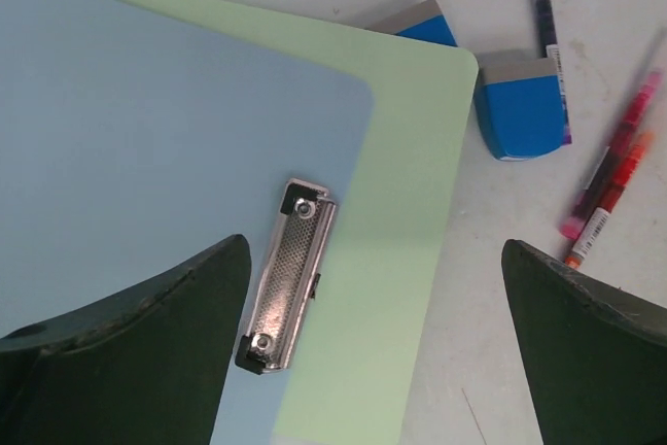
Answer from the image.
If the camera image were flipped horizontally, on which side of the orange marker at (631, 161) would the silver clip at (307, 210) appear, right or left?
Right.
Would light from a torch held at the silver clip at (307, 210) have to travel left or right across the picture to reach the orange marker at (631, 161)?
Right.
